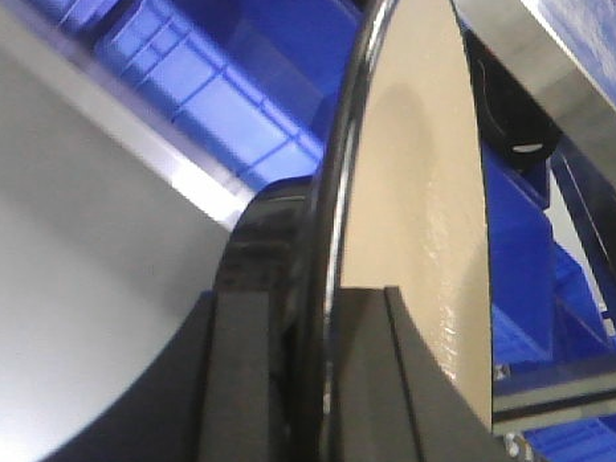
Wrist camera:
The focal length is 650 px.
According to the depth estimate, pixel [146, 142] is 89.7 cm from the camera.
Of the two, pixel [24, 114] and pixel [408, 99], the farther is pixel [24, 114].
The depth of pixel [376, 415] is 8.6 cm.
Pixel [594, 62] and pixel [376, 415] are 72.9 cm apart.
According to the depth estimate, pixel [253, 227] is 16.4 cm from the camera.
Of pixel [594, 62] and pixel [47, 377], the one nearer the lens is pixel [594, 62].
